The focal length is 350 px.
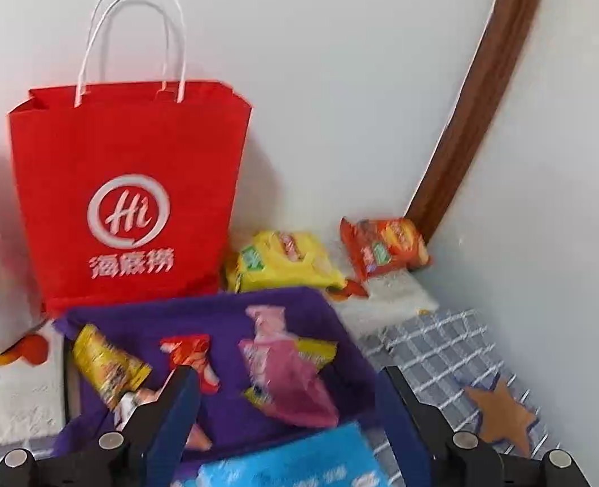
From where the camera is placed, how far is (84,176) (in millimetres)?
273

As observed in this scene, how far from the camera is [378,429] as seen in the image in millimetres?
358

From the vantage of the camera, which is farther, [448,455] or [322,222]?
[322,222]

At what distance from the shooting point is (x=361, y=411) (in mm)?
339

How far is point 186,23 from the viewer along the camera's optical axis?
0.316 metres

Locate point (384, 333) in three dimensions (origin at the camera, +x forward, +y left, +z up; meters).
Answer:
(0.484, -0.124, -0.129)

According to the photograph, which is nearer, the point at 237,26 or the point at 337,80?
the point at 237,26

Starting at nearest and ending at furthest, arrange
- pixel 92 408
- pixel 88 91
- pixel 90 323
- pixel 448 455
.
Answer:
pixel 448 455 < pixel 92 408 < pixel 88 91 < pixel 90 323

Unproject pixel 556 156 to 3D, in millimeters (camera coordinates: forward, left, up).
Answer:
(472, -448, 166)

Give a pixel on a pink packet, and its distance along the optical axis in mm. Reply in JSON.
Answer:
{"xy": [288, 381], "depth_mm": 318}

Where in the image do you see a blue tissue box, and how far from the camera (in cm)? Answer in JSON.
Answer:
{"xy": [288, 484], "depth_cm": 23.2}

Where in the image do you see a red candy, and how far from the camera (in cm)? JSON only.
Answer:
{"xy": [187, 352], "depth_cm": 35.7}

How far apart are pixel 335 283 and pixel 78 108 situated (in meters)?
0.428

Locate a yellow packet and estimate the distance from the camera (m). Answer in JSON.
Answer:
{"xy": [108, 364], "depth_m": 0.289}

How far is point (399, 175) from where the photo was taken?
0.654 m

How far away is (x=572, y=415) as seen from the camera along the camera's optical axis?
1.421 ft

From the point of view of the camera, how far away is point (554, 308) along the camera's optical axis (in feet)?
1.611

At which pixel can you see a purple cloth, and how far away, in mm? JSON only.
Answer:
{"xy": [231, 416], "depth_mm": 325}

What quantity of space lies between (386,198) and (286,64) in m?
0.358

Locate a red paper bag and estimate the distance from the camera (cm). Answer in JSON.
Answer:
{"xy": [124, 196], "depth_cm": 30.7}

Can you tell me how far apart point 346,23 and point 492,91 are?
33.1cm

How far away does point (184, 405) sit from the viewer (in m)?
0.091

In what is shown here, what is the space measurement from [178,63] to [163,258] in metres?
0.227
